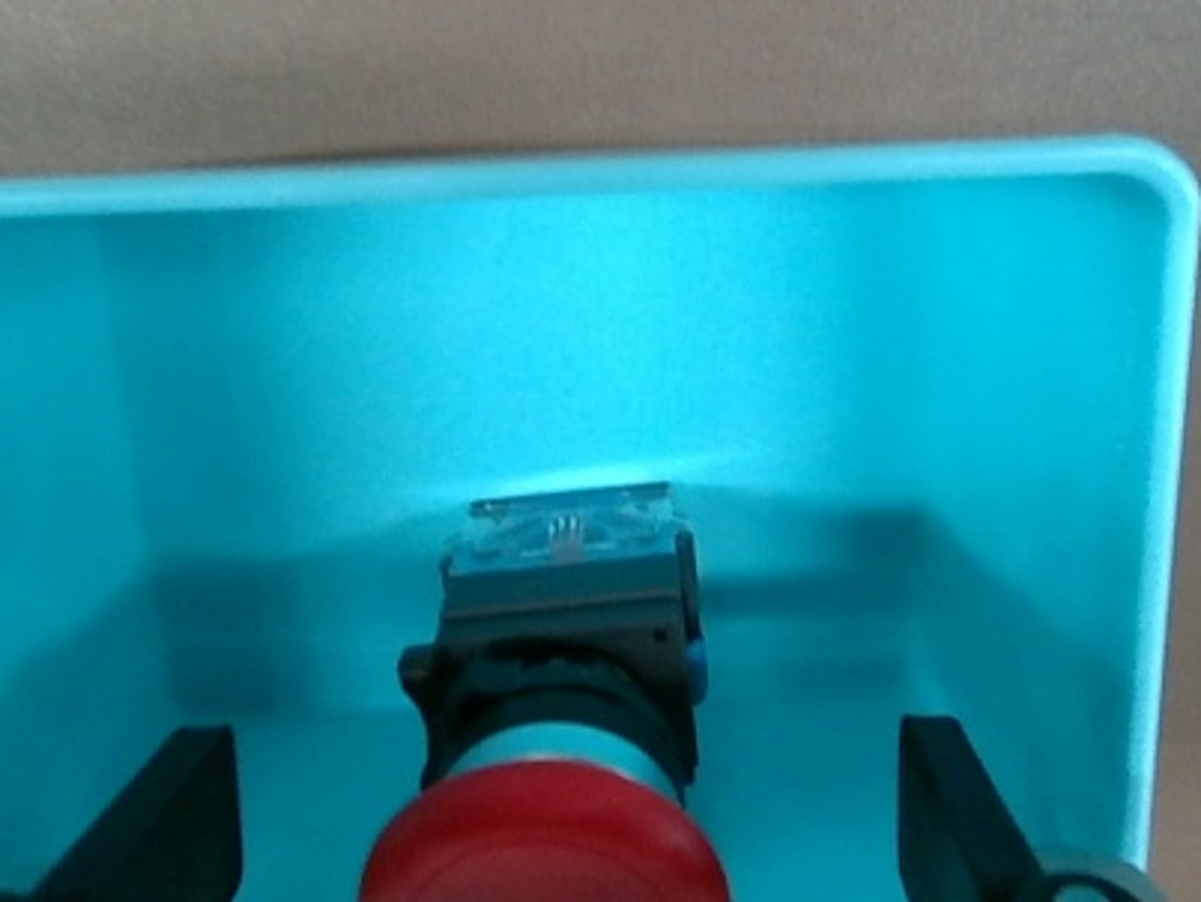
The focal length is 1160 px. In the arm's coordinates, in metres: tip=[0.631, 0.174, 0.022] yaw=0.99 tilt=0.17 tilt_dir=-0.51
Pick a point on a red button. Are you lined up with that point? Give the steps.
Red button: pixel (539, 885)
Going straight down, the gripper lands at: (582, 630)
Error right in the picture ≈ -0.001 m
Error up in the picture ≈ 0.017 m (as if seen from straight overhead; perspective puts the point's pixel below the landing spot)
Picture right, in the arm's axes = (cos(yaw), sin(yaw)) = (cos(0.99), sin(0.99)) = (0.549, 0.836)
Picture up, in the arm's axes = (-sin(yaw), cos(yaw)) = (-0.836, 0.549)
Move = error right · picture right + error up · picture up = -0.001 · (0.549, 0.836) + 0.017 · (-0.836, 0.549) = (-0.015, 0.008) m
Goal = tip + move = (0.631, 0.174) + (-0.015, 0.008) = (0.616, 0.182) m
Distance to move = √((-0.015)² + 0.008²) = 0.017 m
Lined up (within 0.02 m)? 0.017 < 0.02, so yes
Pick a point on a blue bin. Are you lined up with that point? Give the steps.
Blue bin: pixel (94, 464)
Going straight down, the gripper lands at: (582, 630)
Error right in the picture ≈ -0.074 m
Error up in the picture ≈ 0.035 m
Picture right, in the arm's axes = (cos(yaw), sin(yaw)) = (cos(0.99), sin(0.99)) = (0.549, 0.836)
Picture up, in the arm's axes = (-sin(yaw), cos(yaw)) = (-0.836, 0.549)
Move = error right · picture right + error up · picture up = -0.074 · (0.549, 0.836) + 0.035 · (-0.836, 0.549) = (-0.070, -0.043) m
Goal = tip + move = (0.631, 0.174) + (-0.070, -0.043) = (0.561, 0.131) m
Distance to move = √((-0.070)² + (-0.043)²) = 0.082 m
Lined up (within 0.02 m)? 0.082 ≥ 0.02, so no
